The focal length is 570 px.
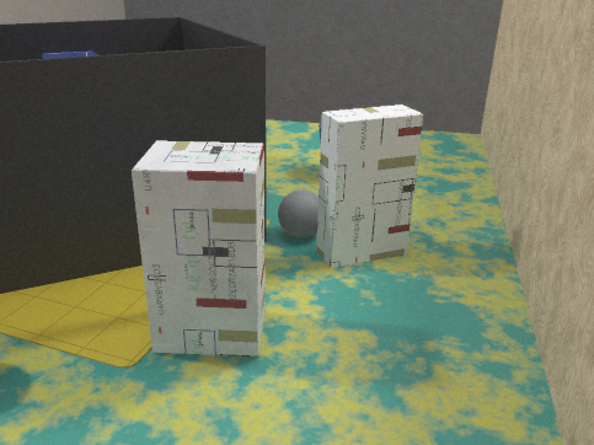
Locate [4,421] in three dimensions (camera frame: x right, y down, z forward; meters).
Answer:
(-0.212, 0.144, 0.400)

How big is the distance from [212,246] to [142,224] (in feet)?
0.18

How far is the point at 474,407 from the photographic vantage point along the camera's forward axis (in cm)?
42.7

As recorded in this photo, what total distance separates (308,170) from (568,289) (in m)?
0.51

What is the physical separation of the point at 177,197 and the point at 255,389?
0.525 feet

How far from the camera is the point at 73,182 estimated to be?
0.54 meters

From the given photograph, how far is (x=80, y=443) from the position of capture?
383mm

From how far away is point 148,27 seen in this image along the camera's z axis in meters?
0.80

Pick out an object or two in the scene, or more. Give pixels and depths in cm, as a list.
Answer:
- ball [299,213]: 64.2 cm
- box [367,183]: 58.4 cm

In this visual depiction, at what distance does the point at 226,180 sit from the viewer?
15.89 inches

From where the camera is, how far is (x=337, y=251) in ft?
1.99

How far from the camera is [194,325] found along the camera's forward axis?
0.46 m

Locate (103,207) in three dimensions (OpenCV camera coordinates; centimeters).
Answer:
(-19.3, -1.5, 56.1)

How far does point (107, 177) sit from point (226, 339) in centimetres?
21.0

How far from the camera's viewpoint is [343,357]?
477mm
